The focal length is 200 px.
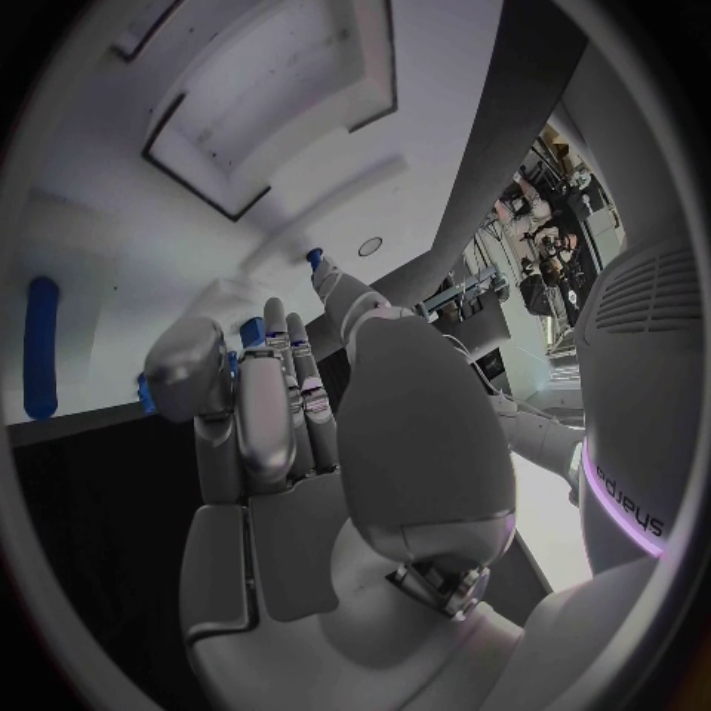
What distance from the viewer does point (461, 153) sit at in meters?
0.10

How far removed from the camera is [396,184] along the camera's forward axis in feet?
0.36

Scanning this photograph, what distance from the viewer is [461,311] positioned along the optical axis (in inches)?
53.39

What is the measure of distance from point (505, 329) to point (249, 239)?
1689 millimetres

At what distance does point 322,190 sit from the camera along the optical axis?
0.296ft

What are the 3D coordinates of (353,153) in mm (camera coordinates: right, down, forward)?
(1, -77, 78)

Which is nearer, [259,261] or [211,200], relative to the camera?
[211,200]

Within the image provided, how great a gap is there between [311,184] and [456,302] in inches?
60.72

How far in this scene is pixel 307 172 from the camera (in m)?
0.08

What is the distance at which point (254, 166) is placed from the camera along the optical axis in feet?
0.16

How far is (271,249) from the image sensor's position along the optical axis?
10.9cm

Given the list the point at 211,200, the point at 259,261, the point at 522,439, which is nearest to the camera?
the point at 211,200

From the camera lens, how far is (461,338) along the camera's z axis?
135.1 centimetres

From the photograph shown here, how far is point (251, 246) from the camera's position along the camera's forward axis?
0.10 metres

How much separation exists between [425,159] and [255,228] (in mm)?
108

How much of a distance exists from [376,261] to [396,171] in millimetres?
102

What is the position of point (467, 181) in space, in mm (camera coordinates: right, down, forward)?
(106, -126, 137)

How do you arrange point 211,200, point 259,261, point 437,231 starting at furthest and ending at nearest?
point 437,231
point 259,261
point 211,200

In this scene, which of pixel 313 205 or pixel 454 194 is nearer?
pixel 313 205

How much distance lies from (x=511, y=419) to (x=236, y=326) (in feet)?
1.88

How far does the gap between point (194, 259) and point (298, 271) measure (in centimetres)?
7.6

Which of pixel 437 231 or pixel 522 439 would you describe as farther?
pixel 522 439

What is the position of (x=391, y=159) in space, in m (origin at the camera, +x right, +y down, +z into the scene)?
(0.023, -0.087, 0.089)
